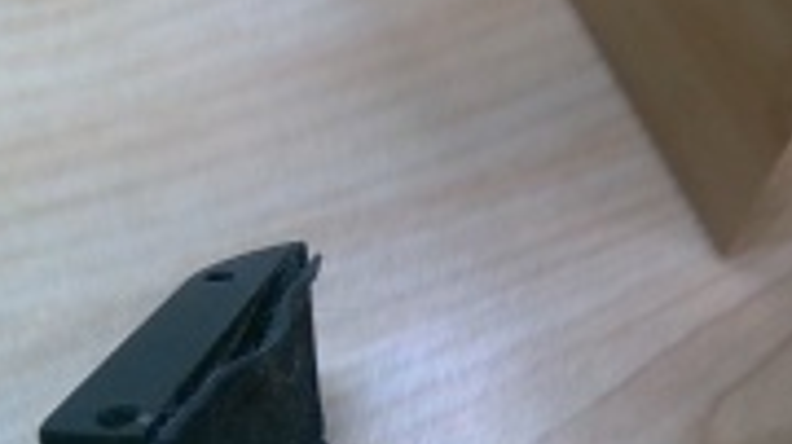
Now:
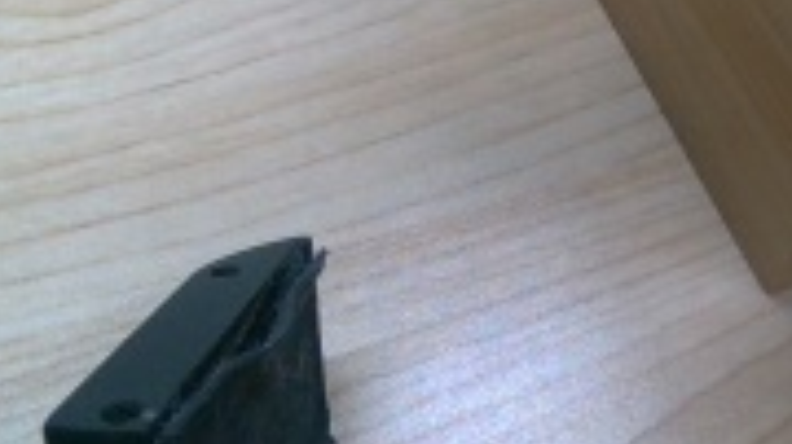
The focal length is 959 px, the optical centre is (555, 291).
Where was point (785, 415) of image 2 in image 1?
[741, 372]
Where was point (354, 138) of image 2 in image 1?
[322, 116]
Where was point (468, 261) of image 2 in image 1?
[437, 234]
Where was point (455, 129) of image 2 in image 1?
[420, 106]
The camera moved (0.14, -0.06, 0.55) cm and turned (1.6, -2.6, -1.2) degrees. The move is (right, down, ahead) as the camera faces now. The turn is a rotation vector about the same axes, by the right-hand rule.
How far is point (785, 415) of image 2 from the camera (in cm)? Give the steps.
Match in image 1: (741, 372)
Lens distortion: small
With the camera's turn undone = (741, 372) rotated by (-1.6, 2.6, 1.2) degrees = (785, 404)
Disparity in y = 404 - 415 = -11 px
Pixels from centre = 404 - 291 = 113 px
Depth = (focal length * move down - pixels from centre * move ahead) / disparity = (959 * (-0.06) - 113 * 0.55) / (-11) = (-57.54 - 62.15) / (-11) = -119.69 / (-11) = 10.9 cm
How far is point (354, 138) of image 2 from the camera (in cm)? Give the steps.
Match in image 1: (322, 116)
Lens distortion: small
With the camera's turn undone = (322, 116) rotated by (-1.6, 2.6, 1.2) degrees = (372, 141)
Disparity in x = 372 - 354 = 18 px
Pixels from centre = 372 - 555 = -183 px
Depth = (focal length * move right - pixels from centre * move ahead) / disparity = (959 * 0.14 - (-183) * 0.55) / 18 = (134.26 - (-100.65)) / 18 = 234.91 / 18 = 13.1 cm
